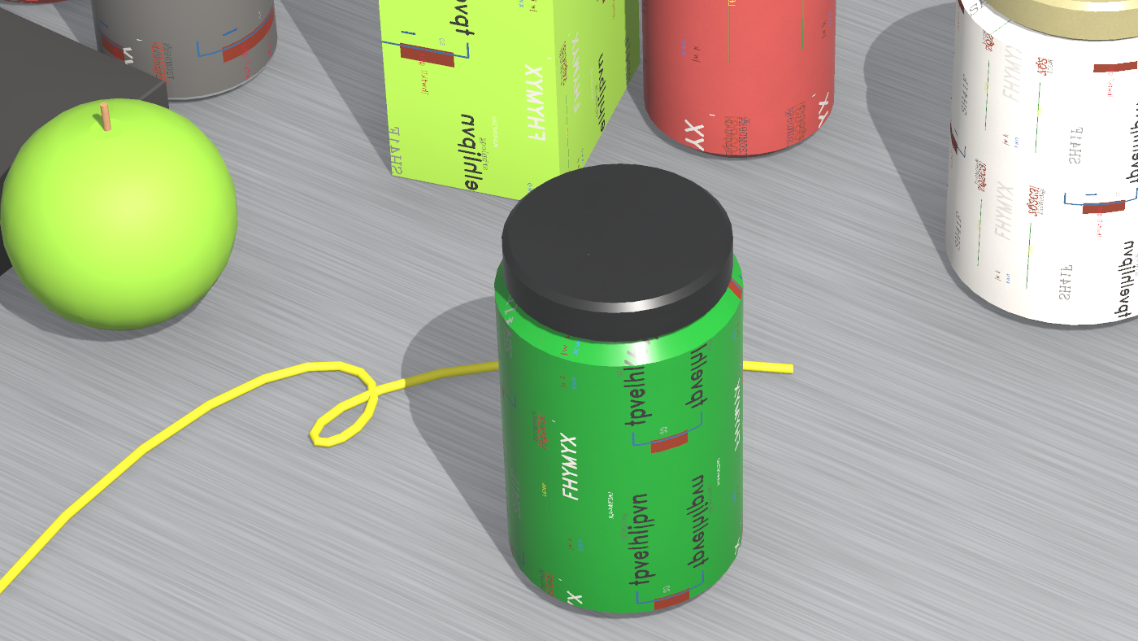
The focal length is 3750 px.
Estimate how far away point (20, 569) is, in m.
1.18
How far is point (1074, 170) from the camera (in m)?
1.21
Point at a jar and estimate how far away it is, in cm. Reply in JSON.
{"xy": [621, 387], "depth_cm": 109.2}
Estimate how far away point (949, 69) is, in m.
1.36
